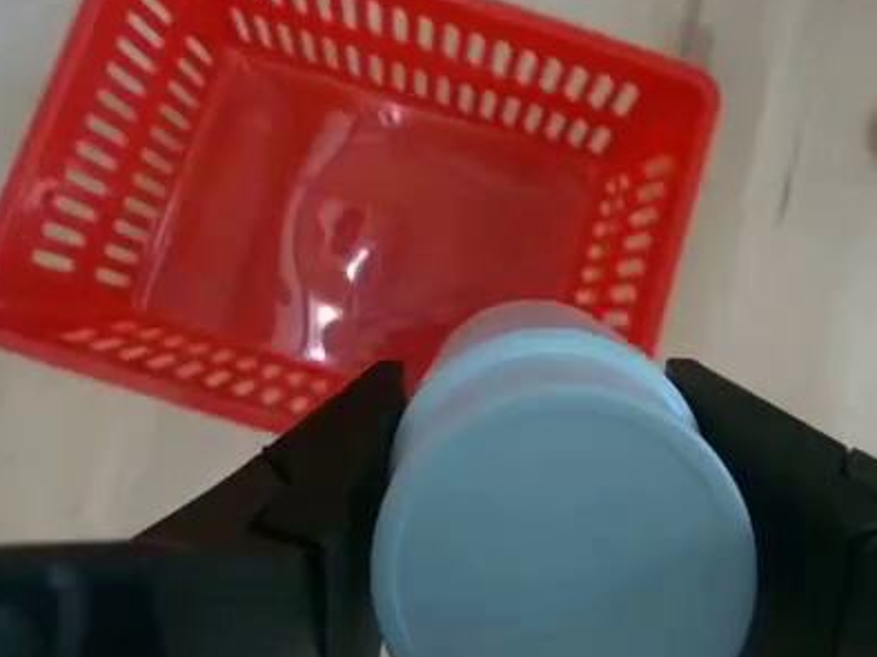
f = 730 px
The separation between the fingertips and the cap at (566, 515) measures four centimetres.
